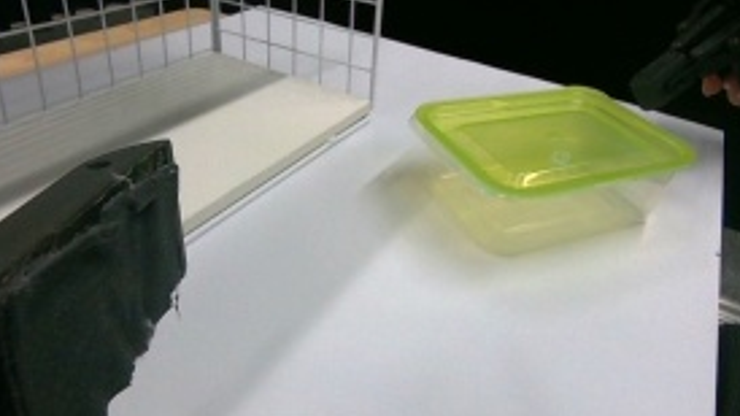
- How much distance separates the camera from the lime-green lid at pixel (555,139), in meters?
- 0.375 m.
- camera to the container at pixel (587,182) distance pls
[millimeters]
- 309 mm.
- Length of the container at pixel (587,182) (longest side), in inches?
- 6.3 in.
